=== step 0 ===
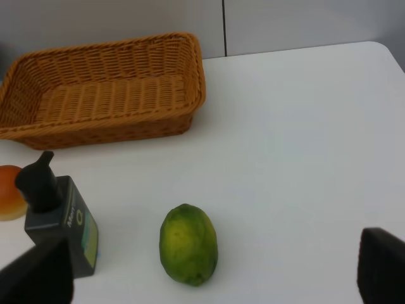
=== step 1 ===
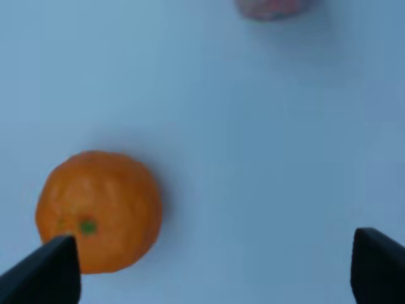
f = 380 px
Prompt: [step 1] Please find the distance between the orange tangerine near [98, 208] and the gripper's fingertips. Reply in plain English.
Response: The distance from the fingertips to the orange tangerine near [98, 208] is 94 millimeters.

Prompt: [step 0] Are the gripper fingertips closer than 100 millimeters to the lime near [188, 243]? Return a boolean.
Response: false

